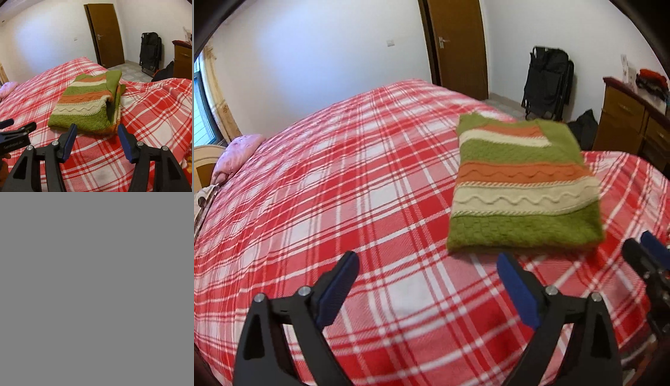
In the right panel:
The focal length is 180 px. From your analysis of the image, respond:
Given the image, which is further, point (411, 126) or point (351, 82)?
point (351, 82)

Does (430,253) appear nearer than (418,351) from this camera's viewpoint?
No

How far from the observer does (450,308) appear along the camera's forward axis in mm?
162

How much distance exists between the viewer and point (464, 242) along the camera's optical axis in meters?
0.182

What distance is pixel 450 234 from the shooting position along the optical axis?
0.192m

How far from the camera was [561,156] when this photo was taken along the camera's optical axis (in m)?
0.203

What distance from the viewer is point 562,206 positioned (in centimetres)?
16.8

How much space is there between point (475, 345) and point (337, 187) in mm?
343

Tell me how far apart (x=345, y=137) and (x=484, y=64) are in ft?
8.615

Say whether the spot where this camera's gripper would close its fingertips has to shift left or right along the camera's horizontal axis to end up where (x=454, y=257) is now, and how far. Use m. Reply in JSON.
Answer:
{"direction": "right", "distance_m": 0.031}

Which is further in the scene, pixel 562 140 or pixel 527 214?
pixel 562 140

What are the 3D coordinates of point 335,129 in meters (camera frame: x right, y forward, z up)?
(-0.352, 0.596, 0.282)

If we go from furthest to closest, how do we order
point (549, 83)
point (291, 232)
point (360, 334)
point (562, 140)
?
point (549, 83) → point (291, 232) → point (562, 140) → point (360, 334)

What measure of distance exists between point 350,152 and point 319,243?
0.882 ft

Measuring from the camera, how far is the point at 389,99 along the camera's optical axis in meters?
0.742

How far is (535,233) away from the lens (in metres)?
0.163

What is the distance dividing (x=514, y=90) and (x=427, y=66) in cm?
121.5

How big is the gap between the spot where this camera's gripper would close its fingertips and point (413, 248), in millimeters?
91

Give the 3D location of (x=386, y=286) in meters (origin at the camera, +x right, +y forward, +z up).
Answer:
(-0.046, 0.188, -0.095)

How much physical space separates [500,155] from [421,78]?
7.810 feet

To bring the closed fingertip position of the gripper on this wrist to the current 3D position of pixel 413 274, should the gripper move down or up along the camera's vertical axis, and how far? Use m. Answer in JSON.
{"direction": "down", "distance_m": 0.046}

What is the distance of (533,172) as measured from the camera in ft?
0.666

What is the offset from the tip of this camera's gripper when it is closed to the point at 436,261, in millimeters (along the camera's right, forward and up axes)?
(11, 70, -33)

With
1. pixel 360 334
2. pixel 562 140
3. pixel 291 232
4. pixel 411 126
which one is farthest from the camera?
pixel 411 126

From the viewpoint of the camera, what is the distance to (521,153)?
0.228m

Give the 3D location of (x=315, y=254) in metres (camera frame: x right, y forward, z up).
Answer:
(-0.166, 0.228, -0.078)

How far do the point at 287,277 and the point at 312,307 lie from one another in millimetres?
225
